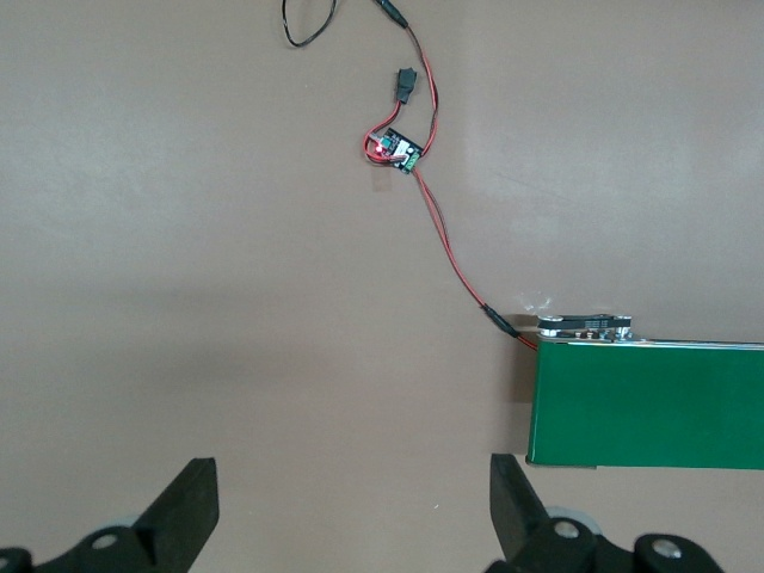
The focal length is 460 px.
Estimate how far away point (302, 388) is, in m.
0.60
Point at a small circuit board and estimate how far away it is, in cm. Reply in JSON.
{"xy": [394, 143], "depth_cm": 54.8}
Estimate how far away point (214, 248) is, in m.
0.57
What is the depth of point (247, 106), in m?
0.55
